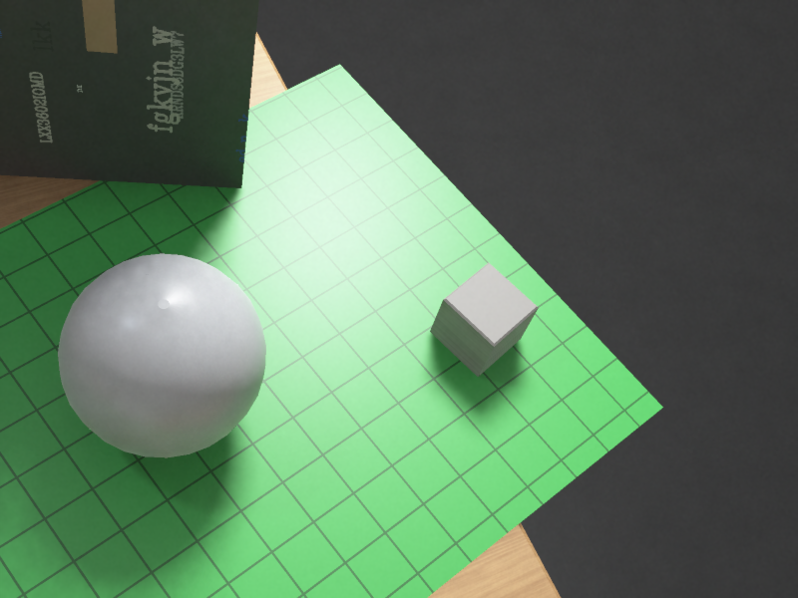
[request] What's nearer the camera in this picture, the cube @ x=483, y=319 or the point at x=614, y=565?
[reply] The cube @ x=483, y=319 is nearer the lens.
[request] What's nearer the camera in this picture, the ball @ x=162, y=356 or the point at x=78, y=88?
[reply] The ball @ x=162, y=356 is nearer the lens.
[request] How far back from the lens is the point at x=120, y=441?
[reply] Roughly 33.6 centimeters from the viewpoint.
